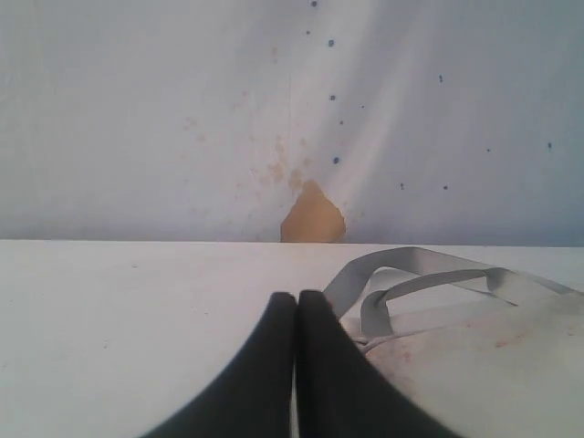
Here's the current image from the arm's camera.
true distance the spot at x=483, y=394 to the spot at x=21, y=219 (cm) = 77.9
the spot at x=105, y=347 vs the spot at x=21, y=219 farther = spot at x=21, y=219
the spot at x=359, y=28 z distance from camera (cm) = 66.7
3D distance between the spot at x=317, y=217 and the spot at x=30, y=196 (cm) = 49.4
